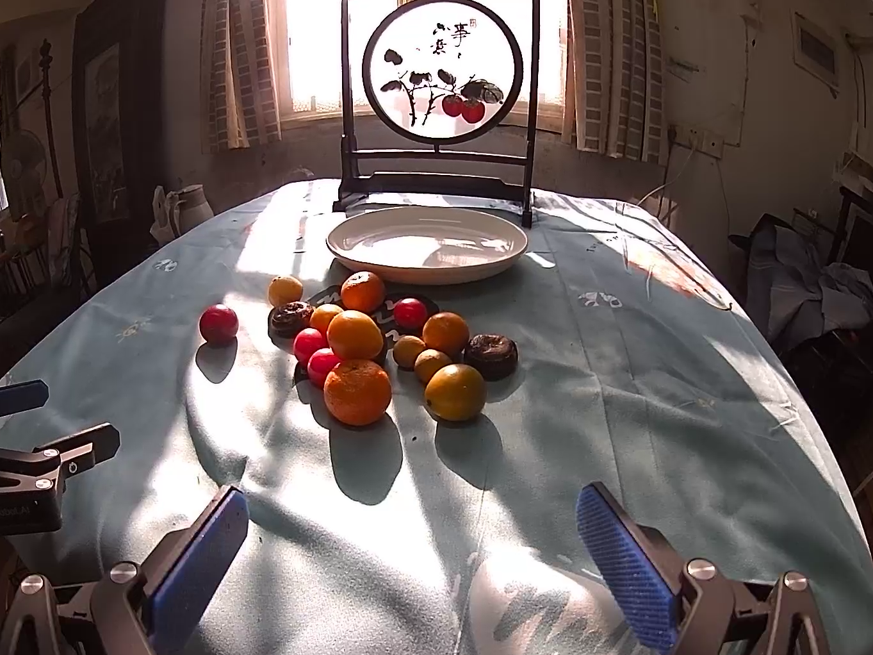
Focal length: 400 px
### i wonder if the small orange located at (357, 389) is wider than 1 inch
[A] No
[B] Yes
B

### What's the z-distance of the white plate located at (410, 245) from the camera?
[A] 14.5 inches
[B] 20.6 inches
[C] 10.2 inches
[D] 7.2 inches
B

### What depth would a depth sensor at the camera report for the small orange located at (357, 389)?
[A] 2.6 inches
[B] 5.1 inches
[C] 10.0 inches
C

